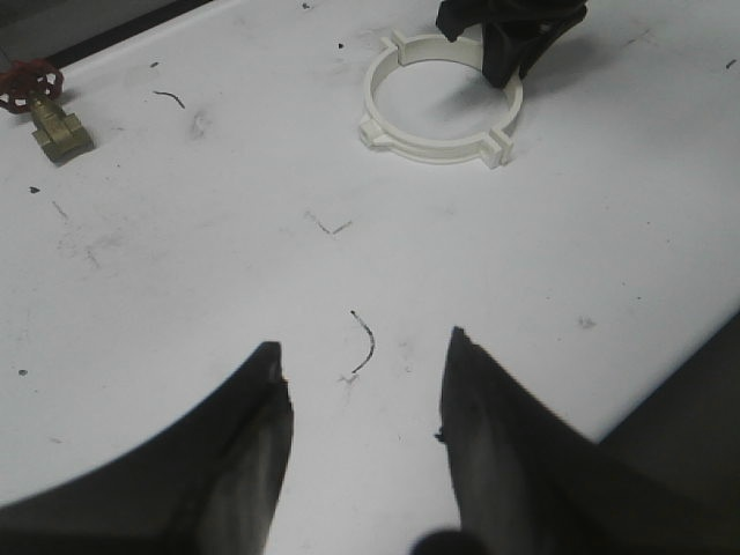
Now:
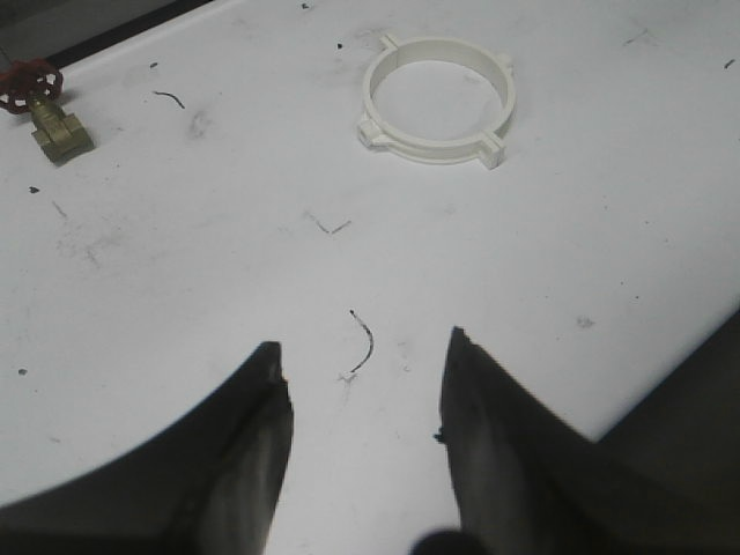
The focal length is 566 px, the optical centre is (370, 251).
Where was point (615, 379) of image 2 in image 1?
[617, 380]
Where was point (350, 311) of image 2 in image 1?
[351, 312]
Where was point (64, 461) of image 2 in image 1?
[64, 462]
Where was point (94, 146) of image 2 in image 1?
[94, 146]
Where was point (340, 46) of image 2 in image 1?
[341, 46]
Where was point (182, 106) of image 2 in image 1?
[182, 106]
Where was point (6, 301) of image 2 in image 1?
[6, 301]
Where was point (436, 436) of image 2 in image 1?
[437, 436]
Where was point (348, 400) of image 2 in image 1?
[349, 401]
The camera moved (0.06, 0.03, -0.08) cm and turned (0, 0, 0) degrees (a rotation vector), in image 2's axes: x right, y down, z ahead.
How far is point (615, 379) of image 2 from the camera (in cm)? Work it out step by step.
Same point in image 1: (617, 380)
Lens distortion: small
With the camera's turn undone = (617, 380) rotated by (0, 0, 0) degrees = (617, 380)
Parallax in x = 617 - 615 = 2 px, too small to triangulate
Depth by eye ≈ 33.7 cm
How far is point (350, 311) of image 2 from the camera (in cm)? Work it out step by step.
Same point in image 1: (351, 312)
Lens distortion: small
With the camera's turn undone = (351, 312) rotated by (0, 0, 0) degrees = (351, 312)
Parallax in x = 351 - 350 = 1 px, too small to triangulate
Depth by eye ≈ 36.6 cm
